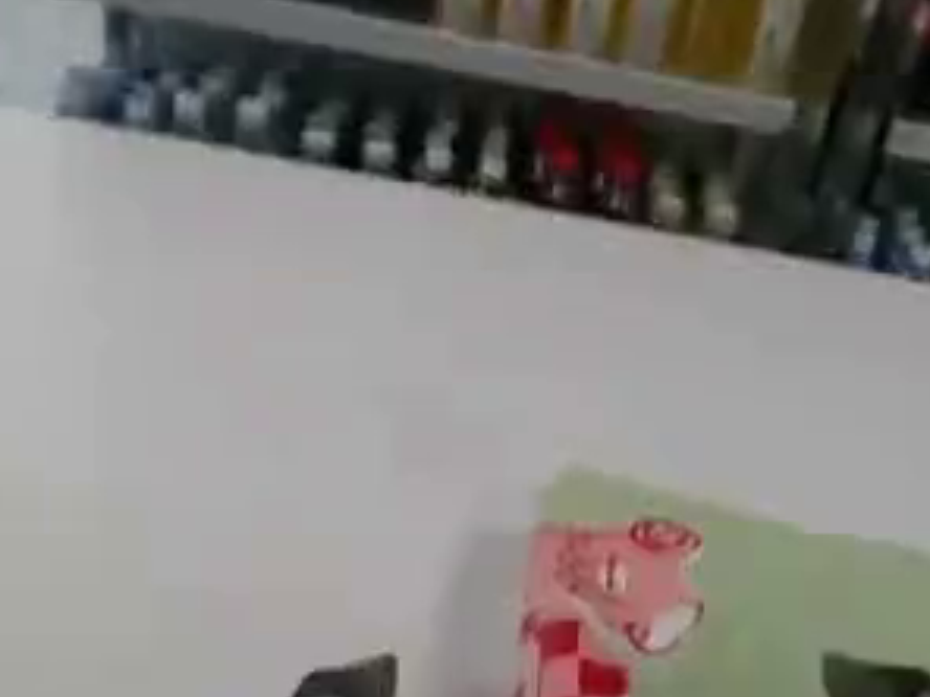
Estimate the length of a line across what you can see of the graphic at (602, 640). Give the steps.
Real size: about 4.4 cm
Opposite edges: (519, 637), (676, 643)
Size in the image = sqrt((676 - 519)^2 + (643 - 637)^2) = 157 px
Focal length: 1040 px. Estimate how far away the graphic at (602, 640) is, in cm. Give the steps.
Depth = focal length * real size / size in the image = 1040 * 4.4 / 157 = 29.1 cm
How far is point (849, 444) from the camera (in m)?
0.404
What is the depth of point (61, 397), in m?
0.328
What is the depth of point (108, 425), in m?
0.320
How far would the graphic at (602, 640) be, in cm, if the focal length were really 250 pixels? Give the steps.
Depth = focal length * real size / size in the image = 250 * 4.4 / 157 = 7.0 cm
